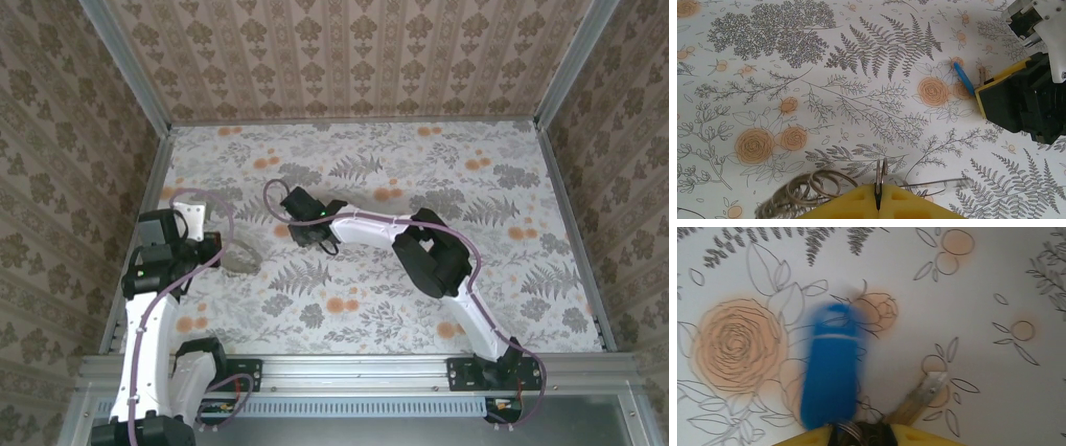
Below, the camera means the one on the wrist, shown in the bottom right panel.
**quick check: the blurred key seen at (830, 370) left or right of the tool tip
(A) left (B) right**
A

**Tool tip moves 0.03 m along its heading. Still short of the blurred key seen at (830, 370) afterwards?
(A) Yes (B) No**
B

